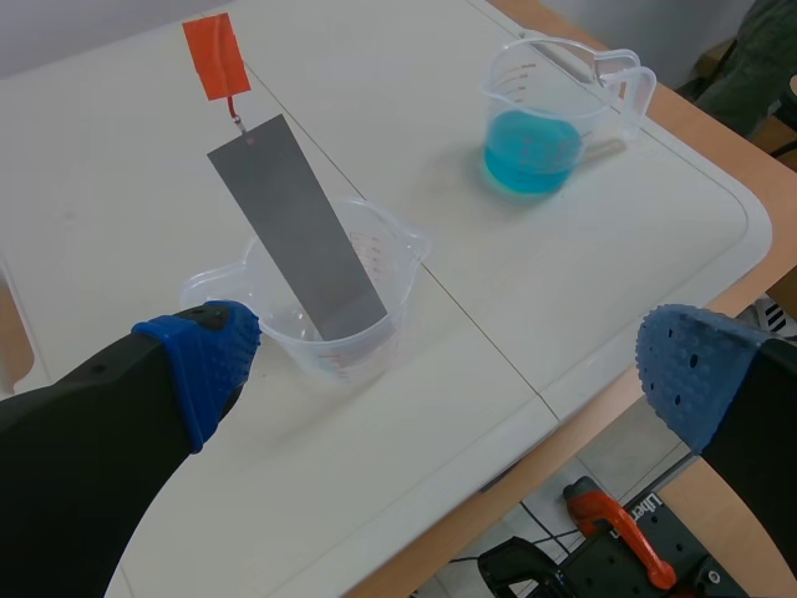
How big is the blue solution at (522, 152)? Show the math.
Real span ≈ 7.2 cm
Endpoints: (486, 144), (576, 164)
Span in the image = √((576 - 486)² + (164 - 144)²) = 92 px
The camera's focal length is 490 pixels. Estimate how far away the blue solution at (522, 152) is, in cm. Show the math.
Depth = focal length × real span / span in the image = 490 × 7.2 / 92 = 38.3 cm
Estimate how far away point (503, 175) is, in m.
0.39
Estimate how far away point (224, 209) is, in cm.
38.7
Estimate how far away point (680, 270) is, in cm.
36.0
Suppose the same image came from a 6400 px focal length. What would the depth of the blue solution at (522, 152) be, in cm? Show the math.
Depth = focal length × real span / span in the image = 6400 × 7.2 / 92 = 500.9 cm
